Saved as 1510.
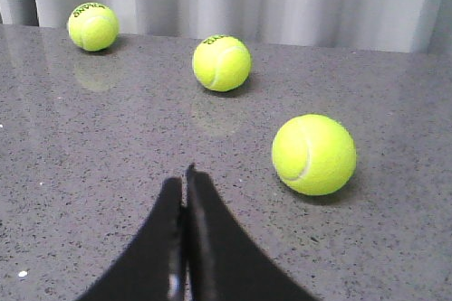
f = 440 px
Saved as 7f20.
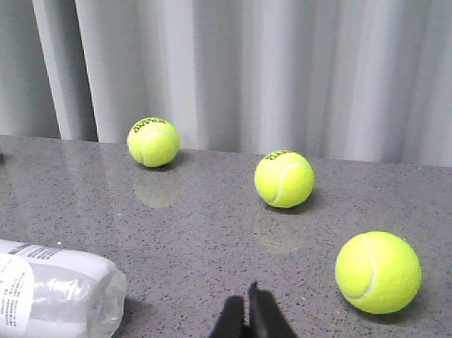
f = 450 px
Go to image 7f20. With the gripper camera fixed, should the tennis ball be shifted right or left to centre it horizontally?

Left

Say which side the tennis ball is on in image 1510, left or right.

Right

